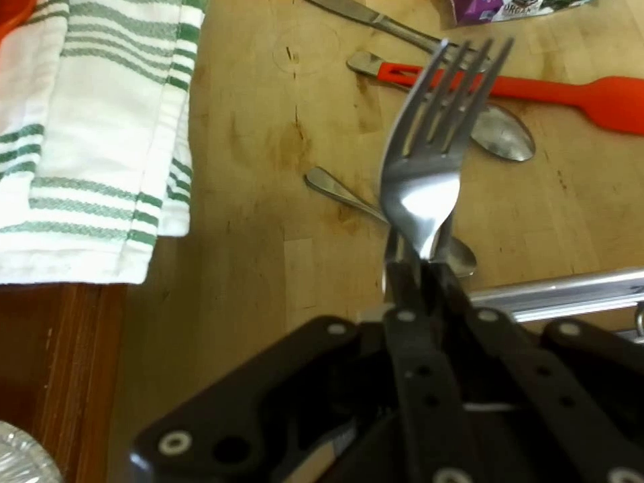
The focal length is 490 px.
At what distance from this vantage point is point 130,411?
0.37m

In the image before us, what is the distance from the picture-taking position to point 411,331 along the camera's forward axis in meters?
0.12

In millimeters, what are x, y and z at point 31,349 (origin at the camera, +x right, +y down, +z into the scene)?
(-134, 50, 229)

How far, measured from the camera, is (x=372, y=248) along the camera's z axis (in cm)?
39.1

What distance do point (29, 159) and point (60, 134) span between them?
0.073ft

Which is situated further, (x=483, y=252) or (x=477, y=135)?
(x=477, y=135)

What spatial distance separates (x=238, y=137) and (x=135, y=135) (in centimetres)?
18.1

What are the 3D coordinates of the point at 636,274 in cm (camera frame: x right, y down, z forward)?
(14.6, 1.5, 22.7)

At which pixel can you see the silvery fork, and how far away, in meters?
(424,181), 0.156 meters

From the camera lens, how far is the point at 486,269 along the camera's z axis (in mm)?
368

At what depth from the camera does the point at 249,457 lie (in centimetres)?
8.5

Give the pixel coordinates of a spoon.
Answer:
[501,134]

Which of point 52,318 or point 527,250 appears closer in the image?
point 52,318

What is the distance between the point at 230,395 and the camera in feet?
0.32

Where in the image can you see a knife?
[377, 19]

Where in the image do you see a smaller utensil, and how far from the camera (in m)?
(343, 190), 0.414 m

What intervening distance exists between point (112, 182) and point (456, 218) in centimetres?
25.3

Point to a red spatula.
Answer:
(638,104)

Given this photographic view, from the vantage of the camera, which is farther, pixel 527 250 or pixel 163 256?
pixel 163 256

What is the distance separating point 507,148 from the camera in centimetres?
39.6

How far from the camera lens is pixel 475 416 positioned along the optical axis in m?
0.09
